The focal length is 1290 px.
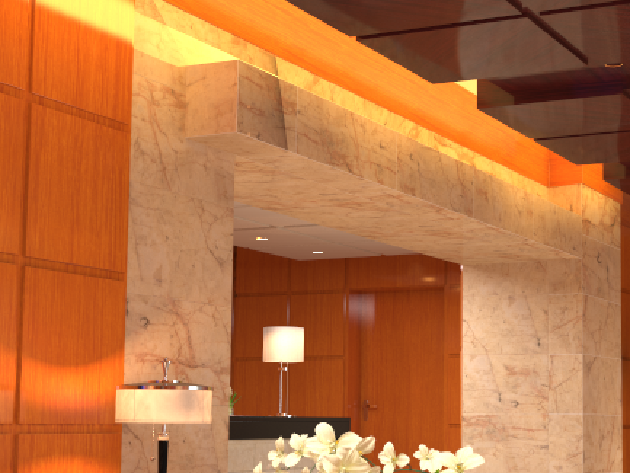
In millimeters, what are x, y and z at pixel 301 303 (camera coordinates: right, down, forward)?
(-152, 819, 15759)

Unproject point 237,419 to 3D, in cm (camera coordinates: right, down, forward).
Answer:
(-63, 150, 1059)

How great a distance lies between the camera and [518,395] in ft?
42.0

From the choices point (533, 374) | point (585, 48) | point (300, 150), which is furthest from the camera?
point (533, 374)

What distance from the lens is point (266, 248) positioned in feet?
45.3

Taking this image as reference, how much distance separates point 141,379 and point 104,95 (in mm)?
1534

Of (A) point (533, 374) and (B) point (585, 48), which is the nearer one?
(B) point (585, 48)

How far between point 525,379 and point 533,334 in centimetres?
46

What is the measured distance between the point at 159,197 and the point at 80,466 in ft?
5.27

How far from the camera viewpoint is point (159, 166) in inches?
290

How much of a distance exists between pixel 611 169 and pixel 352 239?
2865 mm

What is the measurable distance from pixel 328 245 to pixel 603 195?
9.62 ft

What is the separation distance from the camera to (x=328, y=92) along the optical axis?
9.09 metres

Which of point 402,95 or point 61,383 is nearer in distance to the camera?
point 61,383

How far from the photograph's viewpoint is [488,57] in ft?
25.3

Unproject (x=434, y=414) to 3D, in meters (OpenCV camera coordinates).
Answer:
(1.41, 2.09, 15.07)

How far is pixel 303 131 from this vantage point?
8052 millimetres

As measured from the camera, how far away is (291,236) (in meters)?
12.9

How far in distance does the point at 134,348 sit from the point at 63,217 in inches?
35.4

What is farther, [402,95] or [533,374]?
[533,374]

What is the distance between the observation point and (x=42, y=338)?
6.39 metres

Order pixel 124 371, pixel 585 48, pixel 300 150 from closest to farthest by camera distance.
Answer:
pixel 124 371
pixel 585 48
pixel 300 150

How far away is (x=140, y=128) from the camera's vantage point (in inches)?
285
